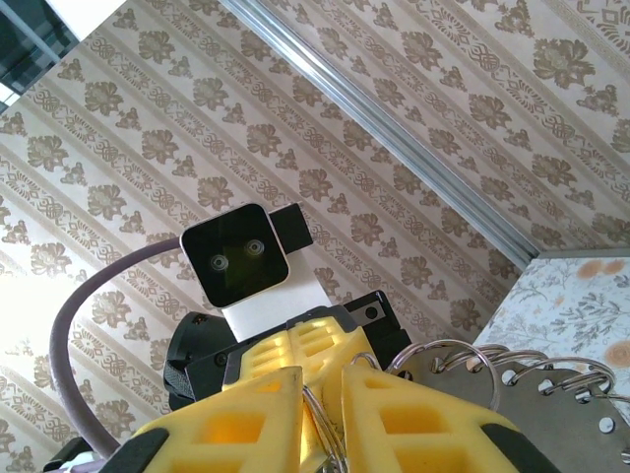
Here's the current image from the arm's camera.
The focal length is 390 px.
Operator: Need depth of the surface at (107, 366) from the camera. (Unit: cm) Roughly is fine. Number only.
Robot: 69
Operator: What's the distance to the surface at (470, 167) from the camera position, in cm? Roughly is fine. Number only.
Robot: 72
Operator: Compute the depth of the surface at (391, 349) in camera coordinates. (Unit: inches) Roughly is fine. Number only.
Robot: 7
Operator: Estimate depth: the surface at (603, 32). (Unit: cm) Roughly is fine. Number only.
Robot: 38
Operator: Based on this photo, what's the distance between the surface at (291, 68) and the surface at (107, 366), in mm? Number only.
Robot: 665
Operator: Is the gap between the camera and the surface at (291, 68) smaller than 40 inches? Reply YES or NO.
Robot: YES
